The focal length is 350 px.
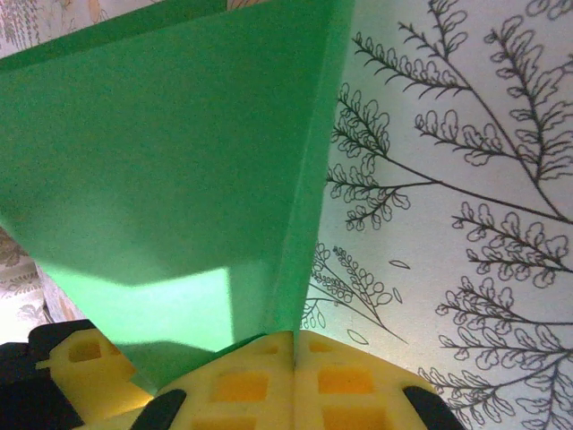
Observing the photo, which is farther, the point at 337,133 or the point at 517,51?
the point at 337,133

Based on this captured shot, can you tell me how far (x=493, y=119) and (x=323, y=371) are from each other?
5.6 cm

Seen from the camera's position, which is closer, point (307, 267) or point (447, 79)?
point (447, 79)

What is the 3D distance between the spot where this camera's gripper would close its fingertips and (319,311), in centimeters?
1.4

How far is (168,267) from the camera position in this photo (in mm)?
88

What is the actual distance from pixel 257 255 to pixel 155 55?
53 mm

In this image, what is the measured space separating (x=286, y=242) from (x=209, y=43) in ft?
0.168

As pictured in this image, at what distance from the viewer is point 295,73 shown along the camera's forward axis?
3.19 inches

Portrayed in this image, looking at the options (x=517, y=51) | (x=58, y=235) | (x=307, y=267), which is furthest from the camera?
(x=307, y=267)

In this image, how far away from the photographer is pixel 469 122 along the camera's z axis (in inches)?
2.45

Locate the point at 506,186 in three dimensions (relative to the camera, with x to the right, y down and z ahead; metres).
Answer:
(0.038, -0.005, 0.061)

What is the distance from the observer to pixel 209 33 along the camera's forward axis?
0.076 m

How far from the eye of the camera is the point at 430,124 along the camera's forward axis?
6.7cm

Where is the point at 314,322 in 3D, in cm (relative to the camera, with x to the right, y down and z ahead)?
(0.8, 3.2, 10.5)

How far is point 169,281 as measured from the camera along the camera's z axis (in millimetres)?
90

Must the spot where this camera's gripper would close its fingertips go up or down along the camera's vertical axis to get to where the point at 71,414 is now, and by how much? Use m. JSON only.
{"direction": "down", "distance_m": 0.034}

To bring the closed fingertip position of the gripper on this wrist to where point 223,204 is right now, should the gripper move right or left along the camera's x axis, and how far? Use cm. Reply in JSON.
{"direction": "left", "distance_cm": 1.7}

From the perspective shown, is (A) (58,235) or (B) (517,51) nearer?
(B) (517,51)

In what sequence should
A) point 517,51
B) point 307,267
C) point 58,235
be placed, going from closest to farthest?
point 517,51 → point 58,235 → point 307,267

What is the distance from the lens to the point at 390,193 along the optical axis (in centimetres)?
7.7

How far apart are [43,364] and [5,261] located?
0.574 metres

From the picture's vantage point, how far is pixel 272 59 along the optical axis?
0.080 m

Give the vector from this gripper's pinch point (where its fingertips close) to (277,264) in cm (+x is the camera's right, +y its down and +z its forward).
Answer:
(-0.4, -2.2, 0.2)

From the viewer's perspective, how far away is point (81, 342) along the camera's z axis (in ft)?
0.416

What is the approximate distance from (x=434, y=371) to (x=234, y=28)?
0.296 feet

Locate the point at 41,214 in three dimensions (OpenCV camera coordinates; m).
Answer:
(-0.053, 0.000, 0.074)

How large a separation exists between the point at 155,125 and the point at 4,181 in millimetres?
31
